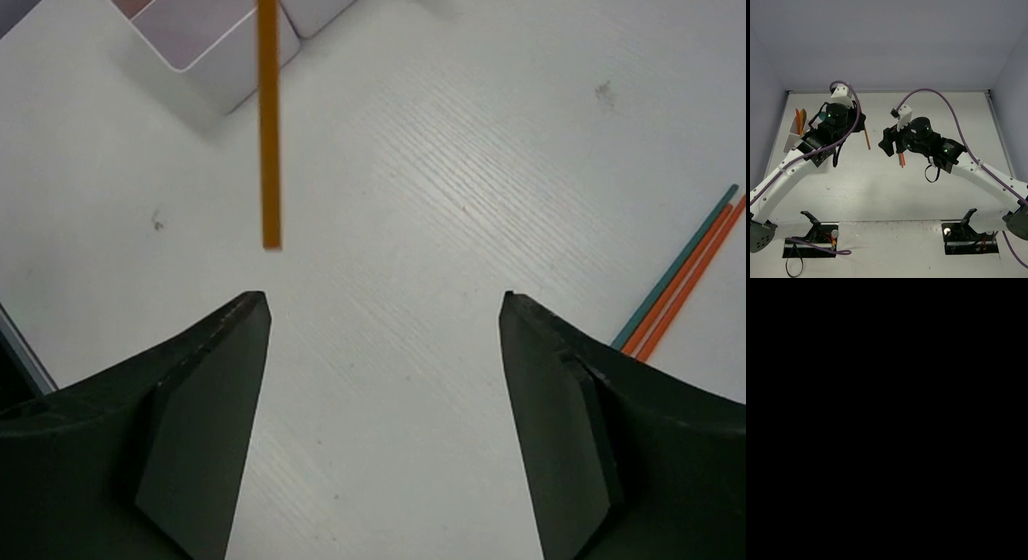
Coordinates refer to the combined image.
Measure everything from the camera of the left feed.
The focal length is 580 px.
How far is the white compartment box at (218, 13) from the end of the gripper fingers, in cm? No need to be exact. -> Approximately 38 centimetres.
